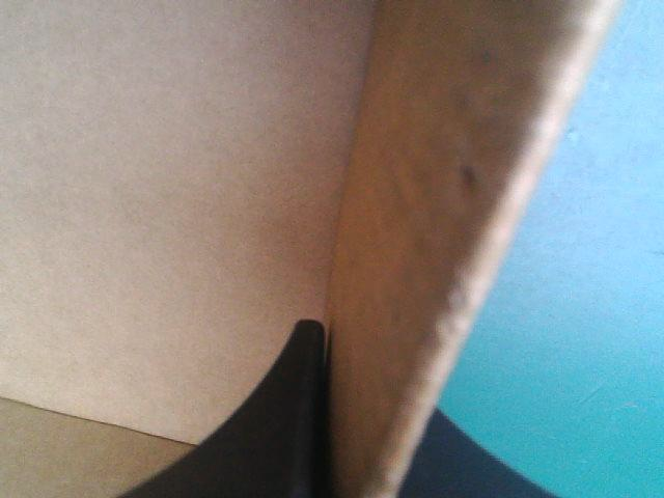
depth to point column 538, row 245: 16 cm
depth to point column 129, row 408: 19 cm
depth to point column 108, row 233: 17 cm
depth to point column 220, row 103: 15 cm
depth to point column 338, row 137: 15 cm
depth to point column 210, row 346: 18 cm
